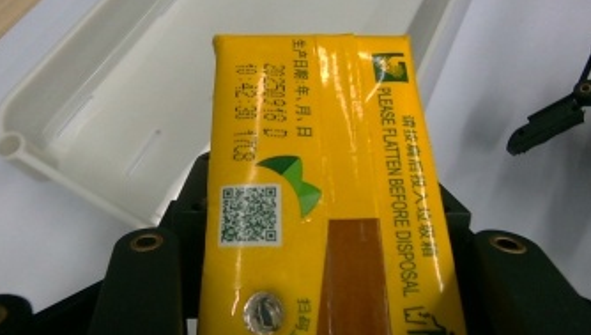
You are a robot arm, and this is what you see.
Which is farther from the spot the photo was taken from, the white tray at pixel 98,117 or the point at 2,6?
The point at 2,6.
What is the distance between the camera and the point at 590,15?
31.7 cm.
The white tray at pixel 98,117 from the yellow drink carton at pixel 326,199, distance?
22.7 cm.
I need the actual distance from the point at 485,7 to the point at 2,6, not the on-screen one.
40.6 cm.
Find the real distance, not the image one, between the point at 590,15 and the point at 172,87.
33.2 cm.
